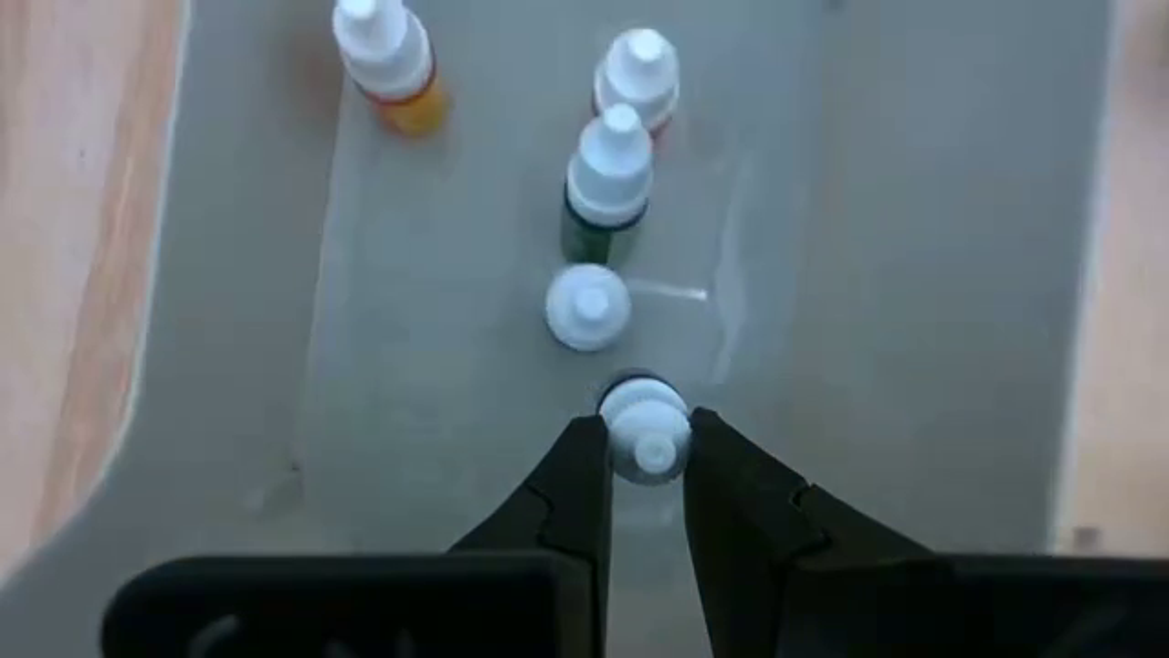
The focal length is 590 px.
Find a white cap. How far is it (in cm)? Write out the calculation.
Position in the image: (587, 302)
Endpoints: (589, 265), (589, 350)
Apparent span = 350 - 265 = 85 px
Real span ≈ 1.8 cm
Distance from the camera = focal length · real span / apparent span = 590 · 1.8 / 85 = 12.5 cm
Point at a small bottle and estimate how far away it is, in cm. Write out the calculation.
Position in the image: (384, 39)
Endpoints: (351, 77), (432, 50)
Apparent span = √((432 - 351)² + (77 - 50)²) = 85 px
Real span ≈ 1.8 cm
Distance from the camera = focal length · real span / apparent span = 590 · 1.8 / 85 = 12.5 cm
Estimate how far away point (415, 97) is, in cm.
13.1
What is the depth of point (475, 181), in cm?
15.0
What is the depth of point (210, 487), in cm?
11.4
